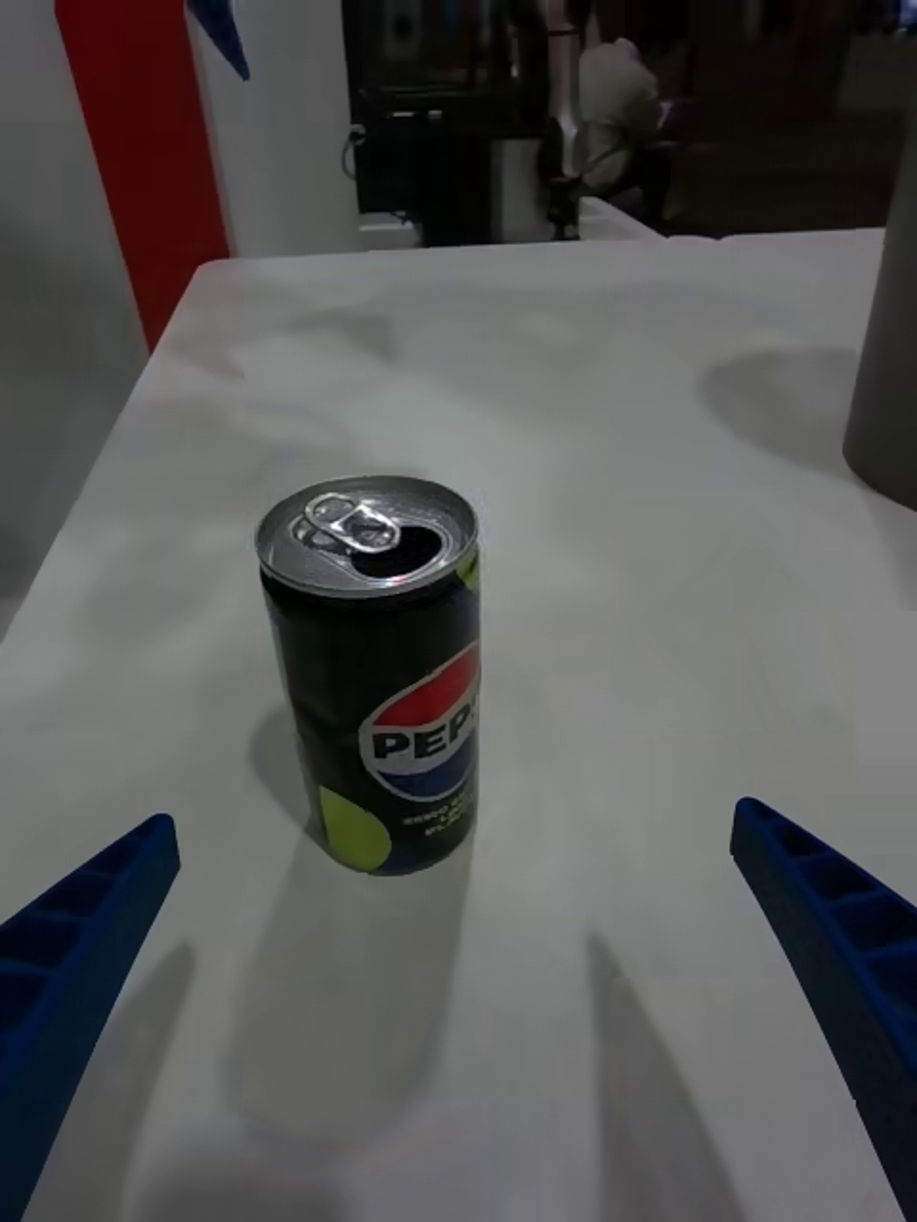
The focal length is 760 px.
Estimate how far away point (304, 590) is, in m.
0.157
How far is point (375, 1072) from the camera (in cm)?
17.2
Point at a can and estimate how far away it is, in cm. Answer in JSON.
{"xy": [373, 671], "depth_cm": 16.6}
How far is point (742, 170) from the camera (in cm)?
436.3
